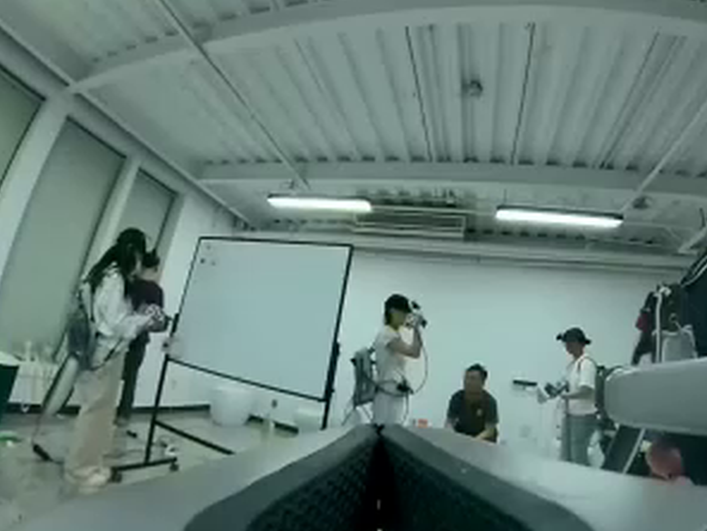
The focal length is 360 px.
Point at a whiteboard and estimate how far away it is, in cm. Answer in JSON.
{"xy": [263, 319], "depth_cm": 266.1}
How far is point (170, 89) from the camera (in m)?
3.334
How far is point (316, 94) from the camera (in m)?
3.477
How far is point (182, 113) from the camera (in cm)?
372.2
